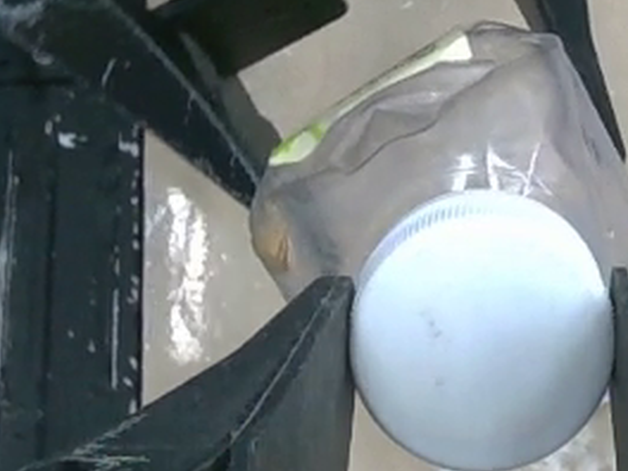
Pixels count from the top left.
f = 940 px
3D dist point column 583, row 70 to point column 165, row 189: 0.299m
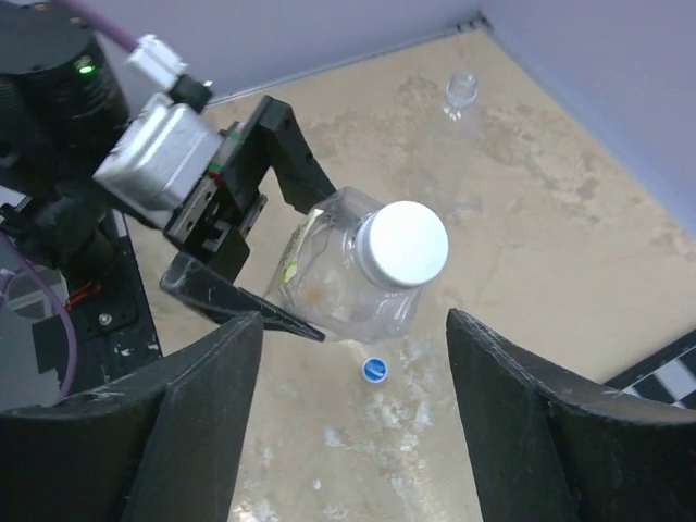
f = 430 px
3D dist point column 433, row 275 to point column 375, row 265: 0.026m
